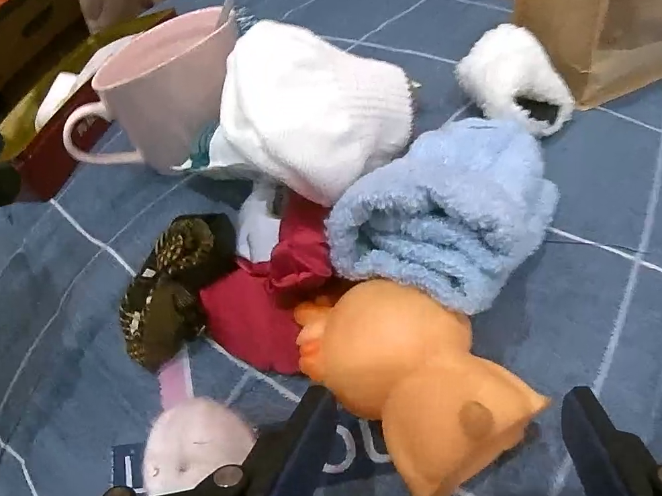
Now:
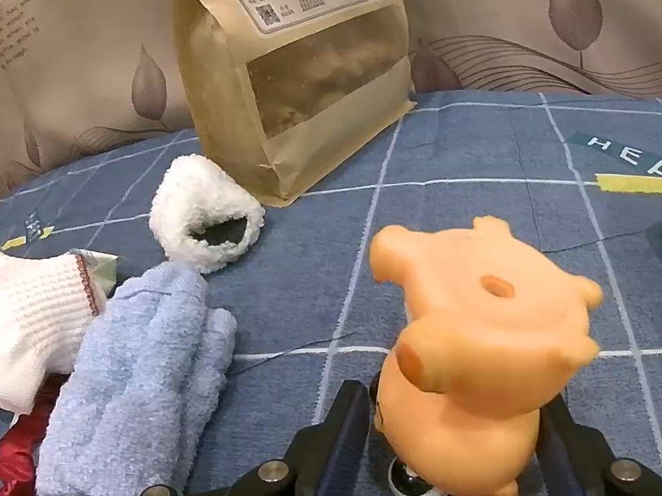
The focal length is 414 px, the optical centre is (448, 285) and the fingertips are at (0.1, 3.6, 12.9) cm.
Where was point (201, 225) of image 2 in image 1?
[524, 95]
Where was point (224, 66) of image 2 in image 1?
out of view
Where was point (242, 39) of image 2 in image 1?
out of view
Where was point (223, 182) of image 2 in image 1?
[549, 66]
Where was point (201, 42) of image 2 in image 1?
out of view
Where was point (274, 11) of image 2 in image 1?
out of view
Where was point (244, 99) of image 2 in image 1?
[598, 9]
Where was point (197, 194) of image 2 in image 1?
[532, 67]
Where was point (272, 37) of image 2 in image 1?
out of view
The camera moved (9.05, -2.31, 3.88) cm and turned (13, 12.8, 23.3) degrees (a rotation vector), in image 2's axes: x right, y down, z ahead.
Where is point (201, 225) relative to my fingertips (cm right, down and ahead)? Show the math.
In image 1: (524, 95)
Lens distortion: too large to triangulate
Depth by eye ≈ 18.9 cm
Right of the camera ≈ -13.1 cm
Down from the camera ≈ -3.1 cm
From the fingertips = (right, down, depth) - fingertips = (-13.1, -3.1, 18.9) - (0.1, 3.6, 12.9) = (-13.2, -6.7, 6.0) cm
Would the fingertips close on that exact spot? no
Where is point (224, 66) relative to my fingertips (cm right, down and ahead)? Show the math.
In image 1: out of view, so can't triangulate
Depth by eye ≈ 17.9 cm
Right of the camera ≈ -12.2 cm
Down from the camera ≈ -12.0 cm
From the fingertips = (right, down, depth) - fingertips = (-12.2, -12.0, 17.9) - (0.1, 3.6, 12.9) = (-12.3, -15.6, 5.0) cm
Would the fingertips close on that exact spot? no
